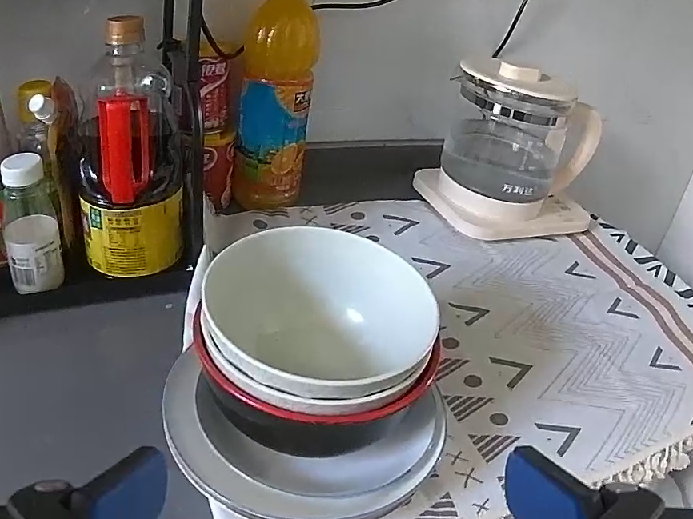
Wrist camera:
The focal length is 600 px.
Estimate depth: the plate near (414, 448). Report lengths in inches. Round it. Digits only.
16

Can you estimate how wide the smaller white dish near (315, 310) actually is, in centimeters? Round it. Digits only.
16

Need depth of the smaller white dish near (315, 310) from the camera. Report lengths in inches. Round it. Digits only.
18

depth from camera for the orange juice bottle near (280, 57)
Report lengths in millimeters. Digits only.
604

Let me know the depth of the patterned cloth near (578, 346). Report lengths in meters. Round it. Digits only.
0.60

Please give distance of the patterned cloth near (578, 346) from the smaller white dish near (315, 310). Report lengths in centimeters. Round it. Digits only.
32

